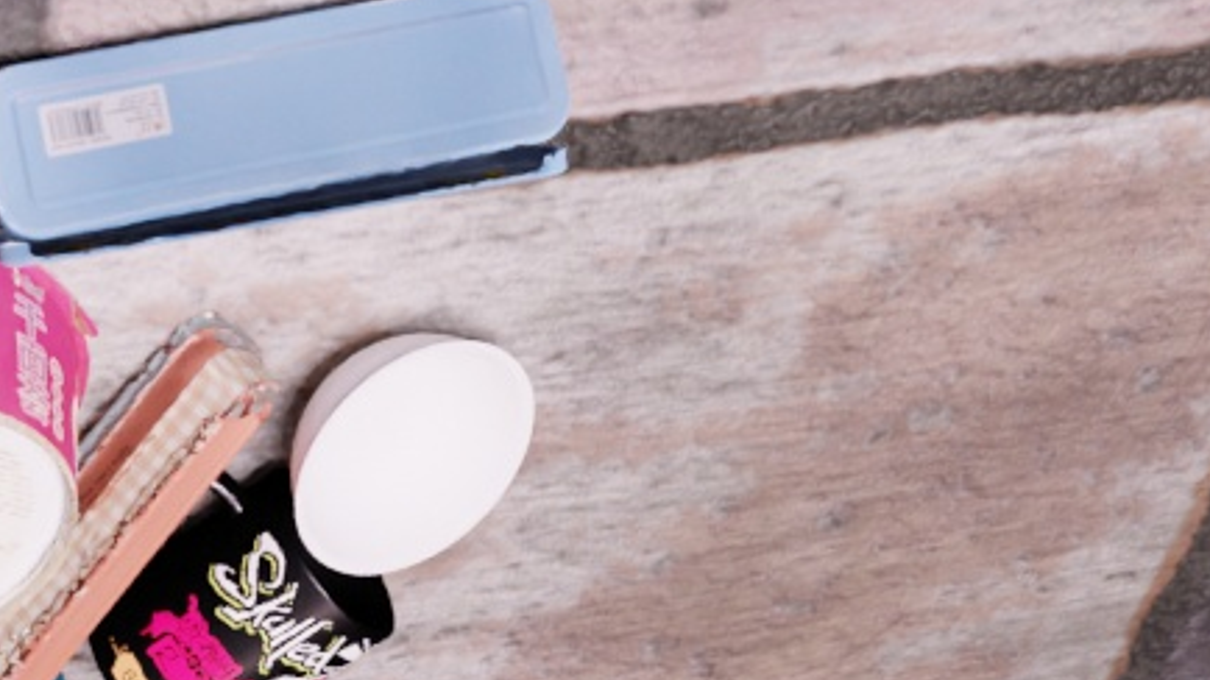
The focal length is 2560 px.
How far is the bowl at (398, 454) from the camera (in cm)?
102.1
